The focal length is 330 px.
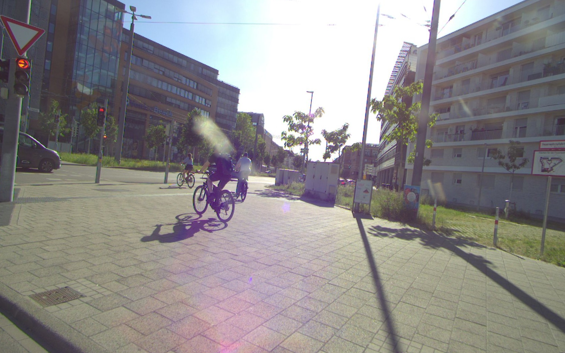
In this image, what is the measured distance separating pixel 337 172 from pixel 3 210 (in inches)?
506

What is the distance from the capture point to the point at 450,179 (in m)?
41.9

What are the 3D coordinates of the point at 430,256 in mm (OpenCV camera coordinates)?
(2864, 1495, 6372)

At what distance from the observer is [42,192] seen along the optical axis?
9992 mm

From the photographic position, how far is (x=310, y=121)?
23.8 meters

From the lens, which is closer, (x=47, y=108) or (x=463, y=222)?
(x=463, y=222)

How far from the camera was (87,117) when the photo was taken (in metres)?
43.1

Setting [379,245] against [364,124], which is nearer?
[379,245]

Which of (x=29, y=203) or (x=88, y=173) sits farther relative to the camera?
(x=88, y=173)

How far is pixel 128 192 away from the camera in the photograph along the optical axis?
12.1 metres

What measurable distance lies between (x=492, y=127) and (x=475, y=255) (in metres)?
37.0

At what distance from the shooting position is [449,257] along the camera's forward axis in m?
6.49

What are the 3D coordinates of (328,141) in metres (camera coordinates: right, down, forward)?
(4.45, -3.26, 32.17)

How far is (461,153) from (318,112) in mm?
25306

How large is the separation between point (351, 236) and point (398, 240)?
1.16m

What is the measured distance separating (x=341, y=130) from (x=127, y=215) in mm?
26400

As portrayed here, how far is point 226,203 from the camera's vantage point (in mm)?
7552

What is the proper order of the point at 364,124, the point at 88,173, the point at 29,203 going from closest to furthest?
the point at 29,203
the point at 364,124
the point at 88,173

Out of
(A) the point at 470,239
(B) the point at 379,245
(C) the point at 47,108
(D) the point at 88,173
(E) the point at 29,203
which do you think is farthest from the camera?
(C) the point at 47,108

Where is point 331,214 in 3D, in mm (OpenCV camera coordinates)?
(1706, 1269, 11548)

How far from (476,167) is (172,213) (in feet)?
127

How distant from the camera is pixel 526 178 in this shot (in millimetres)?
32977

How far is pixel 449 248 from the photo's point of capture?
7.39 m
